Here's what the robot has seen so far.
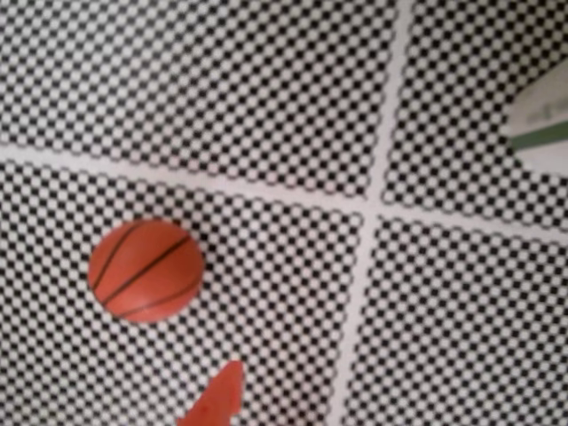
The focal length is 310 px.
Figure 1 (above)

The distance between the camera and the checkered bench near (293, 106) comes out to 19.8 centimetres.
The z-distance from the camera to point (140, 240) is 15.4 centimetres.
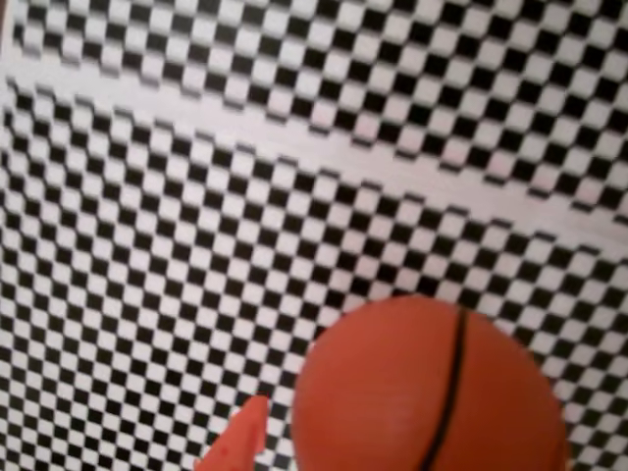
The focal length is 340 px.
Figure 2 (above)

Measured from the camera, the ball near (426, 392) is 6.2 centimetres away.
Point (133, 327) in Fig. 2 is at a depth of 12.1 centimetres.
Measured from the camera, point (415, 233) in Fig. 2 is 10.6 centimetres away.
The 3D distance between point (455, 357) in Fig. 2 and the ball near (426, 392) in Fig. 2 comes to 1.0 centimetres.
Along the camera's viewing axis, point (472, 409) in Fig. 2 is 6.0 centimetres out.
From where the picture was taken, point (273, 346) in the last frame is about 11.9 centimetres away.
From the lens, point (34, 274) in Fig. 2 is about 11.9 centimetres away.
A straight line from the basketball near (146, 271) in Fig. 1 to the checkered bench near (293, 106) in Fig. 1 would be 13.1 centimetres long.
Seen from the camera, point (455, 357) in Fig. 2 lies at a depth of 6.6 centimetres.
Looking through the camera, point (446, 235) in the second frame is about 10.5 centimetres away.
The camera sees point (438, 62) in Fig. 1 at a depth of 19.3 centimetres.
